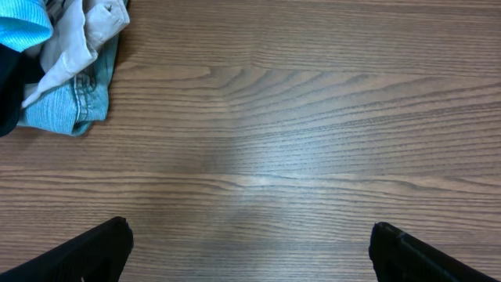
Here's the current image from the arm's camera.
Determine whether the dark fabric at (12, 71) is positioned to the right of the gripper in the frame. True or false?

False

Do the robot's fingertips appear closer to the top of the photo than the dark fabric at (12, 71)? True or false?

False.

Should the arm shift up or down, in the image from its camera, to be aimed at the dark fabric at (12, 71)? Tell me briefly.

In the picture, up.

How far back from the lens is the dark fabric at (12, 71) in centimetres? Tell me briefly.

It's roughly 21 cm from the lens.

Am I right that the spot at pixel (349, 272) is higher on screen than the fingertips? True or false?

False.

